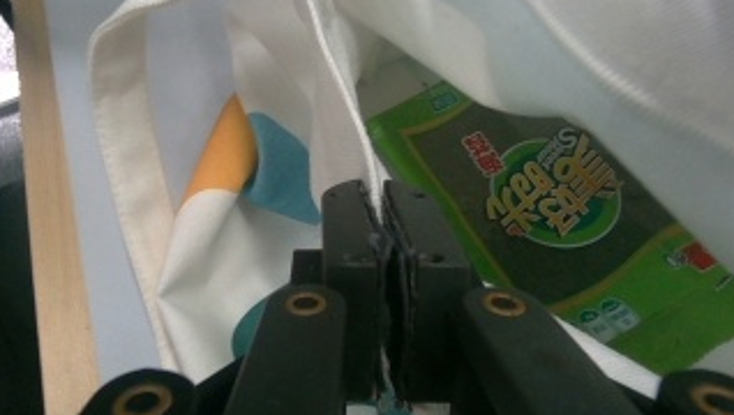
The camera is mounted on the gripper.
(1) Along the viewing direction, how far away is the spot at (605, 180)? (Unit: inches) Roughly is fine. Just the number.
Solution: 8
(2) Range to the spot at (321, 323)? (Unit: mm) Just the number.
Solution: 68
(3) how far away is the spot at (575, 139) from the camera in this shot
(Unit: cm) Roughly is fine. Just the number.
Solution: 22
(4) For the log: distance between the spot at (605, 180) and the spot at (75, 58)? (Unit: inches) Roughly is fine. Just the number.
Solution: 12
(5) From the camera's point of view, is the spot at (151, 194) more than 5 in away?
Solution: yes
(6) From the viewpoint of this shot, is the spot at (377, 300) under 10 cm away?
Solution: yes
